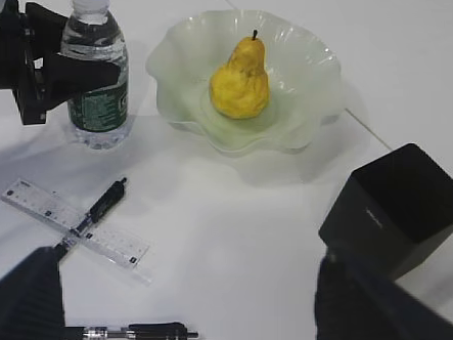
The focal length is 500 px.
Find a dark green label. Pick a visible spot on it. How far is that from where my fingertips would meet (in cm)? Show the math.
Where the fingertips would meet: pixel (187, 258), depth ≈ 12.1 cm
Dark green label: pixel (98, 111), depth ≈ 48.9 cm
Ahead = object depth - fingertip depth = 48.9 - 12.1 = 36.8 cm
Right of the fingertips ≈ -9.0 cm
Down from the fingertips ≈ -6.7 cm
Distance = √(ahead² + right² + down²) = √(36.8² + (-9.0)² + (-6.7)²) = 38.5 cm
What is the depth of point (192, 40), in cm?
59.7
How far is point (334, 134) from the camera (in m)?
0.575
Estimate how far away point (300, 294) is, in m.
0.452
